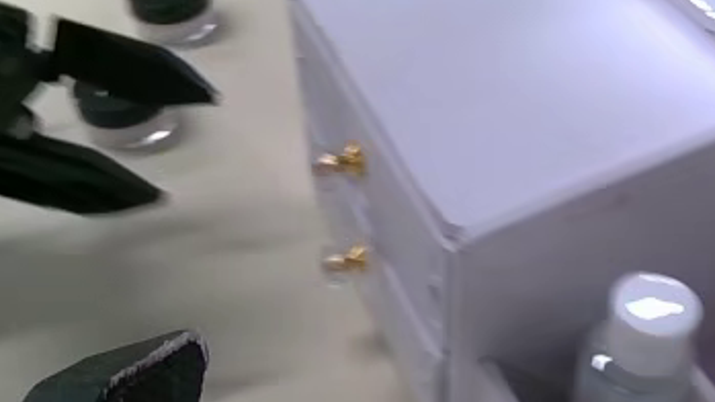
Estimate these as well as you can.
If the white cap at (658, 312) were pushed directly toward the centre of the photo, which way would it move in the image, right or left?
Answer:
left
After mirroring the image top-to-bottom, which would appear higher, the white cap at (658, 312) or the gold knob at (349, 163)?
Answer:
the white cap
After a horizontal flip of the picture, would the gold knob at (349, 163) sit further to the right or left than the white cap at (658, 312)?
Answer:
right
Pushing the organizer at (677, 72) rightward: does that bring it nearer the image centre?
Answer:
no
